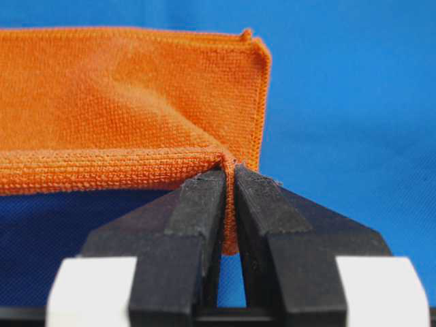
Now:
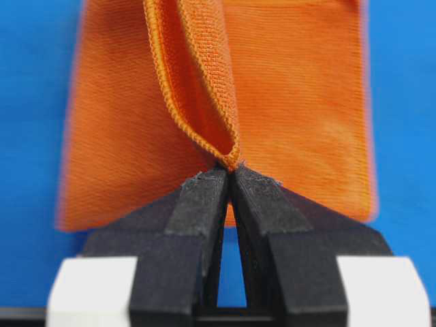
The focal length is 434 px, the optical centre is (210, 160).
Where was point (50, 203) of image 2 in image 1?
out of view
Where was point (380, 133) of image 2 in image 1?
hidden
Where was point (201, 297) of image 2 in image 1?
on the gripper
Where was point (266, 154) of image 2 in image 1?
hidden
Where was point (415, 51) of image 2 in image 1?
[293, 131]
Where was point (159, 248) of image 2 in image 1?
on the gripper
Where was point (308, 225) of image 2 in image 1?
on the gripper
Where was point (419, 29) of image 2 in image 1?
[297, 106]
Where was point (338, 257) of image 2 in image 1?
on the gripper
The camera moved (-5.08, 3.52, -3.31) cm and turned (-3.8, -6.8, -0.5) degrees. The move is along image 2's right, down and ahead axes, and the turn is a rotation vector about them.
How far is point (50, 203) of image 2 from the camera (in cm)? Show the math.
In image 1: out of view, so can't triangulate
Estimated depth ≈ 23.1 cm
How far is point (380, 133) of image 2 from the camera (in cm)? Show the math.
In image 1: hidden, so can't triangulate
Estimated depth ≈ 24.1 cm
